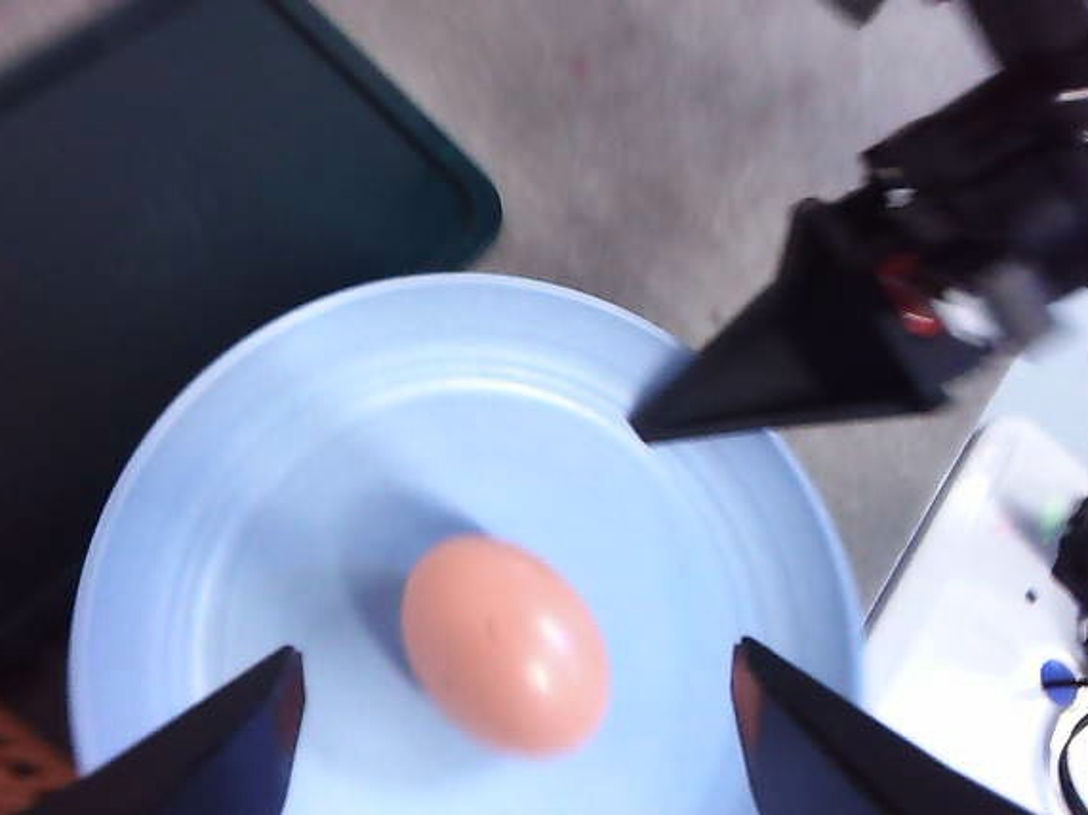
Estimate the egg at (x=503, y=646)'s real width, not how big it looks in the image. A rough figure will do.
43 millimetres
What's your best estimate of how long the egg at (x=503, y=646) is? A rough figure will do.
Around 60 millimetres, longest side.
